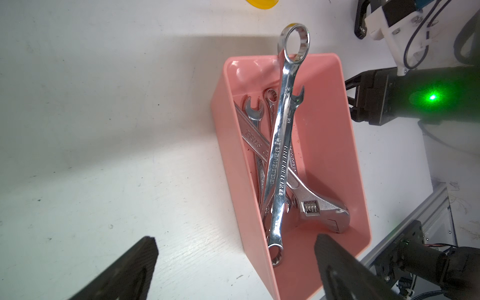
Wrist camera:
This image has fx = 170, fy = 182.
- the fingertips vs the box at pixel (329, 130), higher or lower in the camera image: lower
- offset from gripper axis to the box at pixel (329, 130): 13.0cm to the right, 0.1cm up
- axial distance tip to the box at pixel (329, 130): 16.1cm
